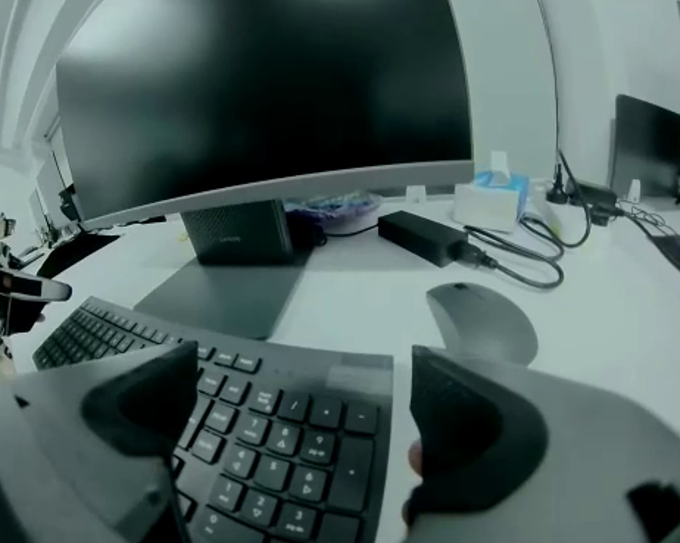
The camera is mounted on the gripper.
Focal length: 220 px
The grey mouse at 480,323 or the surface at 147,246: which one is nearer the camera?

Of the surface at 147,246 and the grey mouse at 480,323, the one nearer the lens is the grey mouse at 480,323.

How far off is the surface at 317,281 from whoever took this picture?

The distance between the lens and the surface at 317,281 is 27 cm.

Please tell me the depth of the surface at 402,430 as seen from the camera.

The surface at 402,430 has a depth from the camera of 13 cm.

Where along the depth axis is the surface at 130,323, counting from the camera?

The surface at 130,323 is at a depth of 18 cm.

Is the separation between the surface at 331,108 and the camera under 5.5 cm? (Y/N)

N

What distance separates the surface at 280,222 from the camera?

From where the picture was taken, the surface at 280,222 is about 27 cm away.

